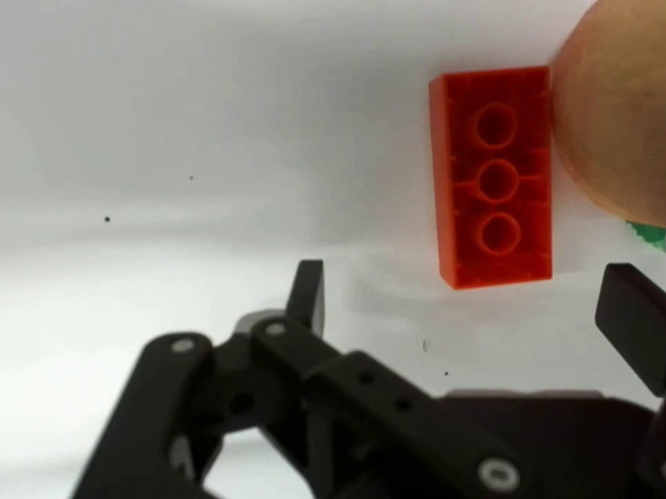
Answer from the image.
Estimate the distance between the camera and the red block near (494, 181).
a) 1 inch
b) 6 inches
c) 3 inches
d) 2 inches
b

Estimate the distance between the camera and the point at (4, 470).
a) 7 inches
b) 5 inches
a

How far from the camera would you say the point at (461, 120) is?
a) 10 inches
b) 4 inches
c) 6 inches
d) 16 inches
c

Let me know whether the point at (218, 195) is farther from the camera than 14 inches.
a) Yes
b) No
b

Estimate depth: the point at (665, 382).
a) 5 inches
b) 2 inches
a

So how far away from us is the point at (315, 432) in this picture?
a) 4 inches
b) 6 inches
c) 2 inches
a

